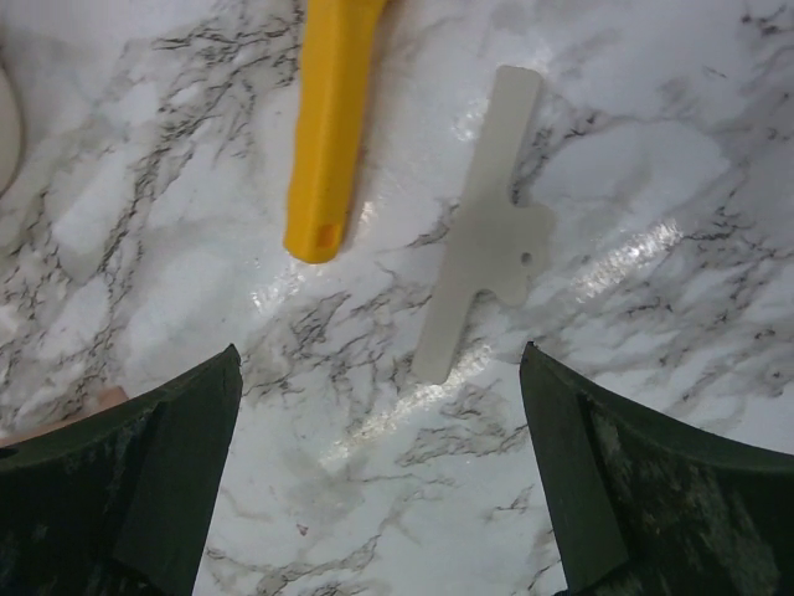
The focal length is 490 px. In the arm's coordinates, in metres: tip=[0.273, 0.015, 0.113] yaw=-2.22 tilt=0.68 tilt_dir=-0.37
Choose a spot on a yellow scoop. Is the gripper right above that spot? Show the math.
Yellow scoop: at (340, 25)
Spot straight below the gripper: (430, 297)
Error right in the picture ≈ -0.029 m
Error up in the picture ≈ 0.114 m
Picture right, in the arm's axes = (cos(yaw), sin(yaw)) = (cos(-2.22), sin(-2.22)) = (-0.605, -0.797)
Picture up, in the arm's axes = (-sin(yaw), cos(yaw)) = (0.797, -0.605)
Move = error right × picture right + error up × picture up = -0.029 × (-0.605, -0.797) + 0.114 × (0.797, -0.605) = (0.108, -0.046) m
New position = tip + move = (0.273, 0.015) + (0.108, -0.046) = (0.381, -0.031) m
Distance to move = √(0.108² + (-0.046)²) = 0.117 m
Lined up (within 0.02 m)? 0.117 ≥ 0.02, so no
